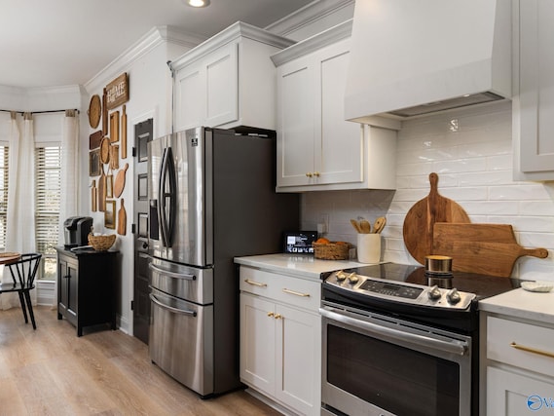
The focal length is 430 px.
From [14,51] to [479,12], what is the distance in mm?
4331

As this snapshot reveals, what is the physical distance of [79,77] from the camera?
16.8 ft

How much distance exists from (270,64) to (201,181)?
0.99 m

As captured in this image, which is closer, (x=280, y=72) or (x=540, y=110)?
(x=540, y=110)

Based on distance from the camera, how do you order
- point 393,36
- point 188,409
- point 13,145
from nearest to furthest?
point 393,36
point 188,409
point 13,145

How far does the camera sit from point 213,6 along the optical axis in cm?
325

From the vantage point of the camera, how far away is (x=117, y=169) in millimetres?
4580

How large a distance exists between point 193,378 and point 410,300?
1667mm

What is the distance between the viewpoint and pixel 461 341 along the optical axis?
5.18 feet

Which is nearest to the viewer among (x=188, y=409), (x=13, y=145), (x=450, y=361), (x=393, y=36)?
(x=450, y=361)

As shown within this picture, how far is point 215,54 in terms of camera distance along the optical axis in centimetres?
312

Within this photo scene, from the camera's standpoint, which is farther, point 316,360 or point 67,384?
point 67,384

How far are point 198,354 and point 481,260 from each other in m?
1.78

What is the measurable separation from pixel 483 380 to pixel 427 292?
36cm

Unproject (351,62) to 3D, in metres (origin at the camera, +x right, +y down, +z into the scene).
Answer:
(0.39, -0.75, 2.21)

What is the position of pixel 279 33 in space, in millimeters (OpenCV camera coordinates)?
(24, -1426, 3490)

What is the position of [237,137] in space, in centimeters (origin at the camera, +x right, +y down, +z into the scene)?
(-27, -47, 286)

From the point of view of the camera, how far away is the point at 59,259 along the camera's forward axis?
477 centimetres

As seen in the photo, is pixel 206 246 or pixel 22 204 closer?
pixel 206 246

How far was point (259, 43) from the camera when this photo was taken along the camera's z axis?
2.97m

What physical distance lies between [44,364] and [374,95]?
3.19m

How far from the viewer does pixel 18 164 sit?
17.7ft

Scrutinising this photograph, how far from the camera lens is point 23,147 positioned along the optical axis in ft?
17.8
